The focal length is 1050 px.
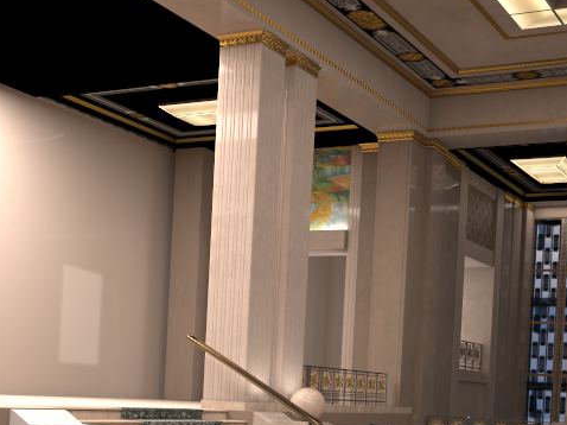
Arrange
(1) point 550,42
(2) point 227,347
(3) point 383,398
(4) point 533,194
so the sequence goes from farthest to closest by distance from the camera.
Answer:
1. (4) point 533,194
2. (3) point 383,398
3. (1) point 550,42
4. (2) point 227,347

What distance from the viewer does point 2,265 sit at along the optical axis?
60.9 feet

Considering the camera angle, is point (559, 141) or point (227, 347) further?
point (559, 141)

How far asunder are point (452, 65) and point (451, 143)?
2.10 metres

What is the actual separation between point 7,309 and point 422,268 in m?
7.90

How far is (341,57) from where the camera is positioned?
17.5m

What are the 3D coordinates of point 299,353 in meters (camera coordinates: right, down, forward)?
(0.25, 2.16, 16.12)

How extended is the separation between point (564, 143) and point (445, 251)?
10.3ft

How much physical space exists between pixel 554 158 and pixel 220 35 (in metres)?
9.46

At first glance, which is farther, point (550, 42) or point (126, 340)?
point (126, 340)

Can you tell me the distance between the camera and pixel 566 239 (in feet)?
87.6

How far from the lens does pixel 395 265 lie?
66.0ft

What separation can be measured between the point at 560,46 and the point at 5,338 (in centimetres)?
1080

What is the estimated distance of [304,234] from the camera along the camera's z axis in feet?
53.8

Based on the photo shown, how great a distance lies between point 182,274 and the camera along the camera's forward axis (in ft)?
73.7

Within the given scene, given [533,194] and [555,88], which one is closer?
[555,88]

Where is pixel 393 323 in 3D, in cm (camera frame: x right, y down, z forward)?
(210, 210, 1990)

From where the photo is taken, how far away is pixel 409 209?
66.4 feet

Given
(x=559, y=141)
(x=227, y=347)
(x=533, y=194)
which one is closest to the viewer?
(x=227, y=347)

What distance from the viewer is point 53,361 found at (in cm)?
1951

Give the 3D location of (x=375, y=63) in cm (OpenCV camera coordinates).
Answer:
(159, -251, 1870)

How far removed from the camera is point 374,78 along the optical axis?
61.1ft

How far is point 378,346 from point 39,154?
7220 mm
